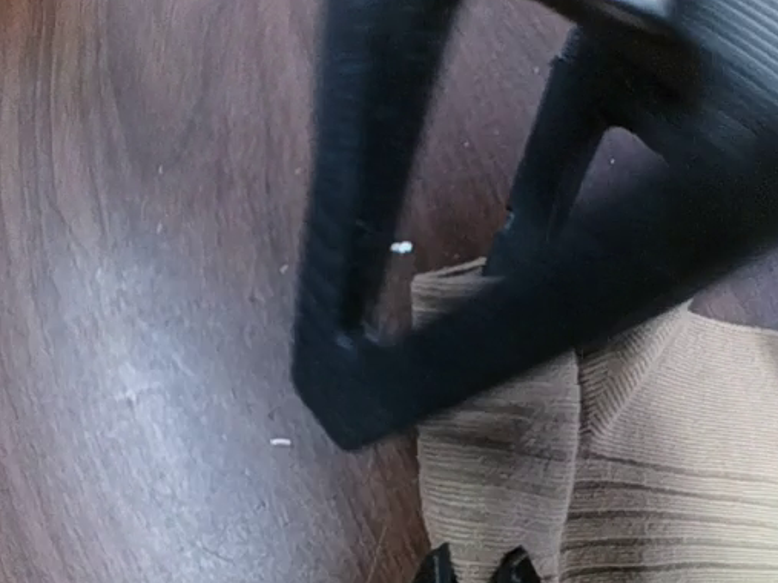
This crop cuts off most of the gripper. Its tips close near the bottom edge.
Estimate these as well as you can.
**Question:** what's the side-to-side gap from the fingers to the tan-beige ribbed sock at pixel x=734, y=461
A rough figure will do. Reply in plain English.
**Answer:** About 70 mm to the right, I think.

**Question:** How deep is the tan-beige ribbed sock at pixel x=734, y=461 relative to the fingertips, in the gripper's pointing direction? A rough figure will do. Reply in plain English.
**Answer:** It's 33 mm.

